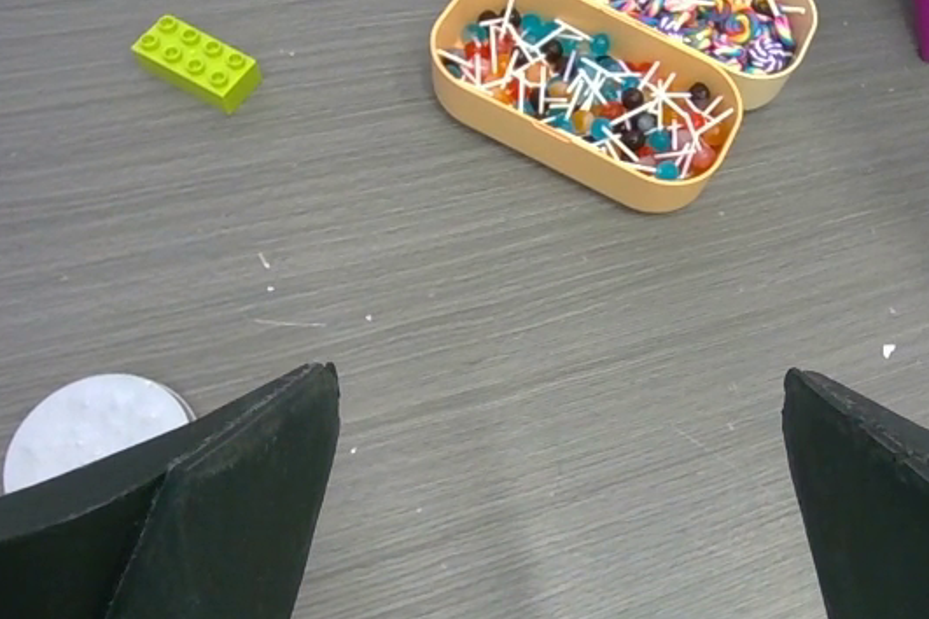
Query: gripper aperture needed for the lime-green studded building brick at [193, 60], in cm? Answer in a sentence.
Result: A grasp on the lime-green studded building brick at [193, 60] requires a jaw opening of about 3.4 cm.
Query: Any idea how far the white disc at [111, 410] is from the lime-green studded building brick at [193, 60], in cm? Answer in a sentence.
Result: The estimated distance from the lime-green studded building brick at [193, 60] to the white disc at [111, 410] is 20.7 cm.
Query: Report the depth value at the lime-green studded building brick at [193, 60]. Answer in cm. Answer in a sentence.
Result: Along the camera's viewing axis, the lime-green studded building brick at [193, 60] is 44.0 cm out.
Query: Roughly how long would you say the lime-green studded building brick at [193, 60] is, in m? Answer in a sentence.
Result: The length of the lime-green studded building brick at [193, 60] is about 0.068 m.
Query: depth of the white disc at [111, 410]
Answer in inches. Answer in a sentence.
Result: The white disc at [111, 410] sits 14.5 in from the camera.
